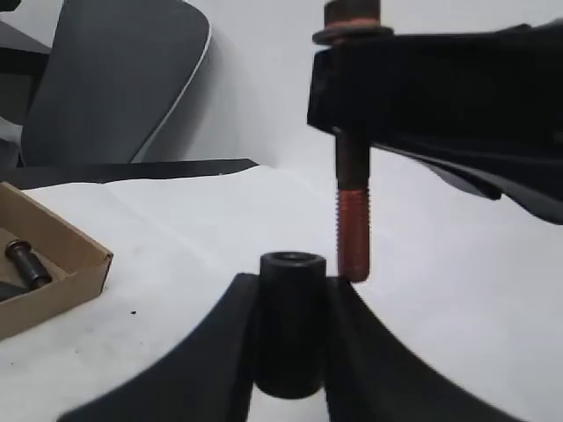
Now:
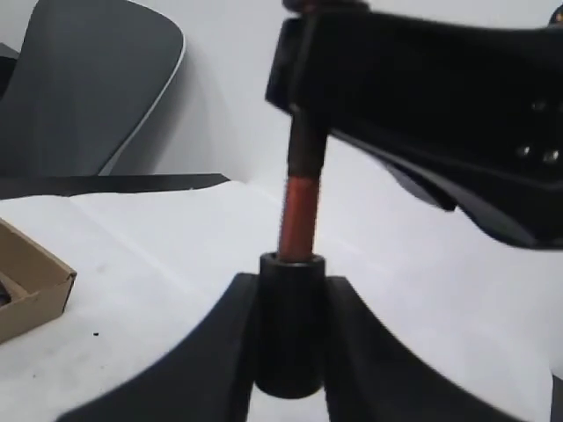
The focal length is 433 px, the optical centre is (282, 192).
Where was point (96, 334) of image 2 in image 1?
[133, 312]
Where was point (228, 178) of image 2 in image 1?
[256, 163]
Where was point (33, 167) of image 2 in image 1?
[69, 158]
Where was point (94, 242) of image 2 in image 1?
[129, 226]
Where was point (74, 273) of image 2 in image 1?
[111, 254]
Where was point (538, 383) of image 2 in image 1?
out of view
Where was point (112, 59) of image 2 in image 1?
[139, 48]
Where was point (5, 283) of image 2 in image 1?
[46, 264]
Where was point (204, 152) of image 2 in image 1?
[232, 138]
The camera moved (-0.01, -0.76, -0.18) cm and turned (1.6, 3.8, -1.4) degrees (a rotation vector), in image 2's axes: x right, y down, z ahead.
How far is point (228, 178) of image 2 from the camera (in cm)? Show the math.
In image 1: (256, 163)
Lens distortion: small
Corrected for the turn = (256, 163) rotated by (-1.6, -3.8, 1.4) degrees = (228, 174)
Parallax in y = 174 − 178 = -4 px, too small to triangulate
Depth by eye ≈ 90.4 cm
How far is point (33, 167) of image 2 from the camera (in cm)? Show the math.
In image 1: (69, 158)
Lens distortion: small
Corrected for the turn = (69, 158) rotated by (-1.6, -3.8, 1.4) degrees = (33, 163)
Parallax in y = 163 − 167 = -4 px, too small to triangulate
Depth by eye ≈ 98.7 cm
